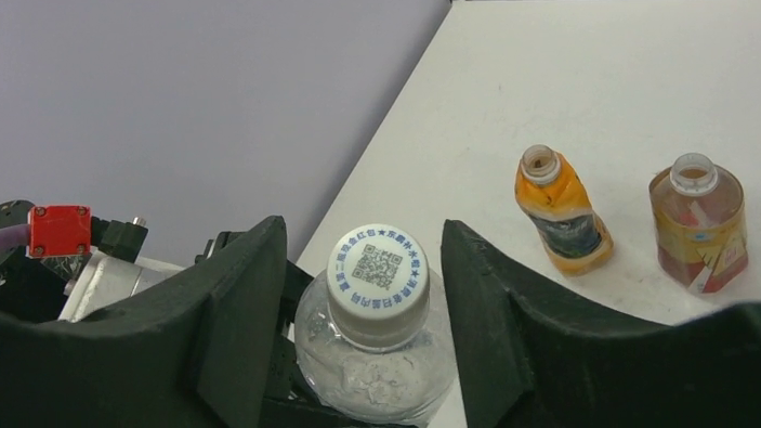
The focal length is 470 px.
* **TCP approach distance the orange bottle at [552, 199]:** 153 millimeters.
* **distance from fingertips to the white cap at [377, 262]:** 21 millimeters.
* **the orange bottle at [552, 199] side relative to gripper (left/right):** Right.
